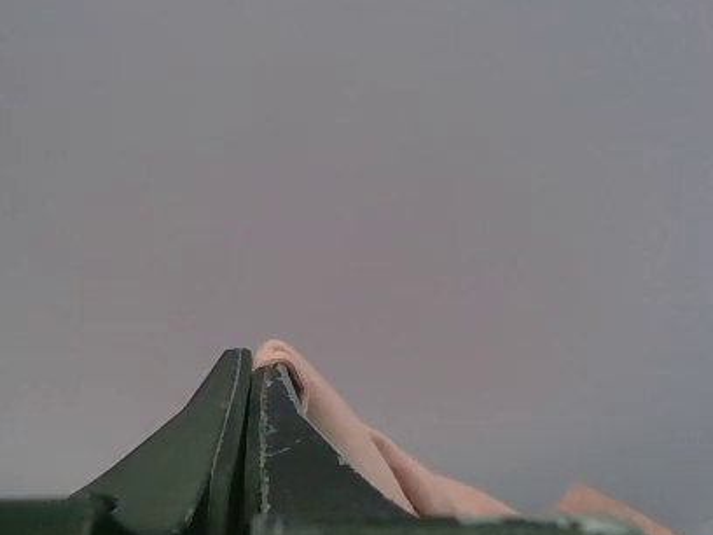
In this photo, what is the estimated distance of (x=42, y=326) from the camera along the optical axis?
0.537m

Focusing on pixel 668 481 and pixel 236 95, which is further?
pixel 668 481

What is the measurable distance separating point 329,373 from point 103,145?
29.0cm

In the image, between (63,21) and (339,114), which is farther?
(339,114)

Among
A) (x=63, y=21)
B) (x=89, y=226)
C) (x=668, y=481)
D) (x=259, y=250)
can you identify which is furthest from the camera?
(x=668, y=481)

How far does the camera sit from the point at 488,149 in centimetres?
51.4

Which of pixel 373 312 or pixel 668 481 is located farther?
pixel 668 481

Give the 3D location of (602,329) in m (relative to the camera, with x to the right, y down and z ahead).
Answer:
(0.226, 0.057, 0.656)

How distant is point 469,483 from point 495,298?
10.65 inches

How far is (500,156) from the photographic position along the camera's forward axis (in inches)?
20.43

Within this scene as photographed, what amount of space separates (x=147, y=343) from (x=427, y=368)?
0.257m

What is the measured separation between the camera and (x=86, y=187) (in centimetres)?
46.9

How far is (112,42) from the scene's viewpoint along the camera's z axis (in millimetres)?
415

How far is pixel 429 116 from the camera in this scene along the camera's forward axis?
488 mm

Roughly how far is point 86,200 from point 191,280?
0.105 m

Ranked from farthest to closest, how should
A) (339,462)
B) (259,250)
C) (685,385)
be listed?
(685,385) > (259,250) > (339,462)

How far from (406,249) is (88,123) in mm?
260

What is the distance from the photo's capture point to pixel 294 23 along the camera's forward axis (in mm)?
431

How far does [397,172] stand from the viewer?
0.510 m

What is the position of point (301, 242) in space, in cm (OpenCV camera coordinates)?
(-4.4, -2.0, 53.3)

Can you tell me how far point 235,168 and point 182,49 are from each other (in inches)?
3.64

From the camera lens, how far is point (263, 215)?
51.1cm

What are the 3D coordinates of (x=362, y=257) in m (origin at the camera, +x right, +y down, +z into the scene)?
(0.004, -0.008, 0.552)
